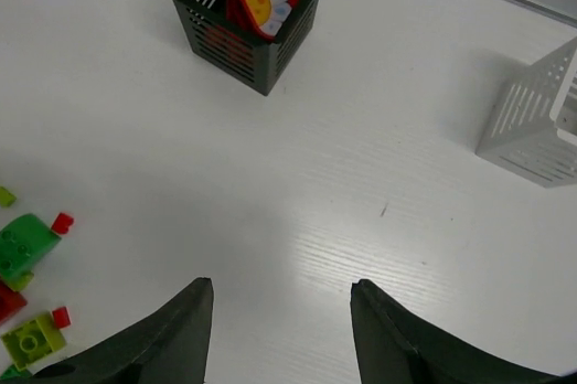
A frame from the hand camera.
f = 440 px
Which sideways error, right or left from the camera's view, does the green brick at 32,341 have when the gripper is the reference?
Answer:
left
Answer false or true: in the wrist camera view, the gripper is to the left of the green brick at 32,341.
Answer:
false
